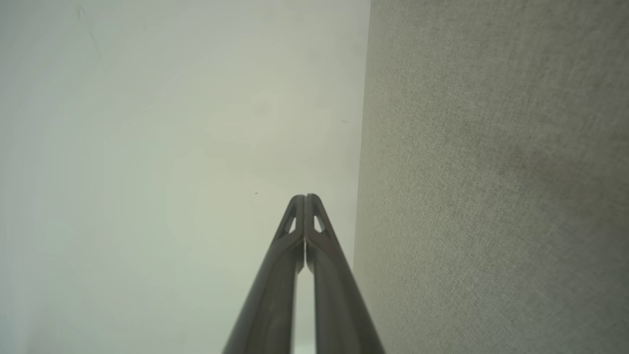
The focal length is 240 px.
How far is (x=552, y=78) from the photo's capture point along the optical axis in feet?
0.350

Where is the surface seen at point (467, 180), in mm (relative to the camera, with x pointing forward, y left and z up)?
(166, -105, 11)

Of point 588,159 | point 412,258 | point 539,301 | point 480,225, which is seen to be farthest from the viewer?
point 412,258

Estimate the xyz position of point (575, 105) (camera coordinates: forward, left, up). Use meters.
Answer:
(0.099, -0.112, 0.039)

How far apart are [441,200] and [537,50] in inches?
4.45

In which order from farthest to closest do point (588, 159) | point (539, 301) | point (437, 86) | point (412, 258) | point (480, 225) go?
point (412, 258), point (437, 86), point (480, 225), point (539, 301), point (588, 159)

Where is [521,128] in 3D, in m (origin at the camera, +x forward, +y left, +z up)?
(0.125, -0.108, 0.035)

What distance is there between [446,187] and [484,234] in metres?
0.048

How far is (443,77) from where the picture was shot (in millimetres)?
185

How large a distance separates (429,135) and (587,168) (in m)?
0.120

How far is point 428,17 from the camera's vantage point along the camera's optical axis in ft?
0.655

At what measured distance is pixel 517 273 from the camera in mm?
131

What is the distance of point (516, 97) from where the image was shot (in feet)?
0.412

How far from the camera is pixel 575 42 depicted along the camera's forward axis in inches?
3.75

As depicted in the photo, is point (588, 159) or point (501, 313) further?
point (501, 313)

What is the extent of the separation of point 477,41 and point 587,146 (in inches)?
3.69

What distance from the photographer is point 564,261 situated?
0.350ft

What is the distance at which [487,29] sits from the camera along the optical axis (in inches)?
5.51

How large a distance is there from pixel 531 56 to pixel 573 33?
0.020 metres

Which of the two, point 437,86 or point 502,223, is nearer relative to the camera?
point 502,223

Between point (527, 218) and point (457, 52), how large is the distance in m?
0.121

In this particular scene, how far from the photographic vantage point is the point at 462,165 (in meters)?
0.170
